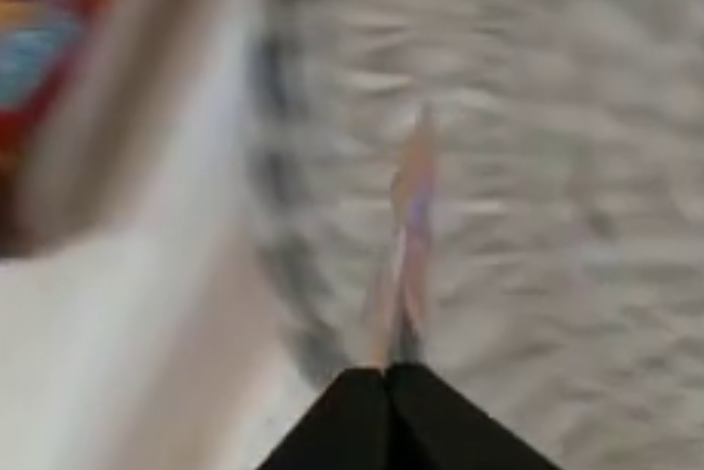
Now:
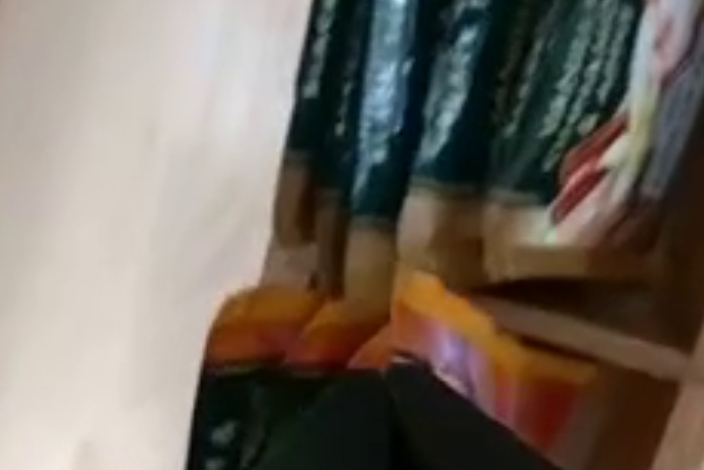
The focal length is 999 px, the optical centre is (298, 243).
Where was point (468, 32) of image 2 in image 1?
out of view
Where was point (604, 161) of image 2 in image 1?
out of view
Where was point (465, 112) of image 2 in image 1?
out of view
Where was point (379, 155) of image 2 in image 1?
out of view
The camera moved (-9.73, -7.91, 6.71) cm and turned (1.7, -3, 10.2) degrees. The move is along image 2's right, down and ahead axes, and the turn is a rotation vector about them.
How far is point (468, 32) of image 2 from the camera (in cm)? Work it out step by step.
Match in image 1: out of view, so can't triangulate
Depth by eye ≈ 13.5 cm
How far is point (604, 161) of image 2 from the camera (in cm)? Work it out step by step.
Match in image 1: out of view, so can't triangulate
Depth by eye ≈ 15.8 cm
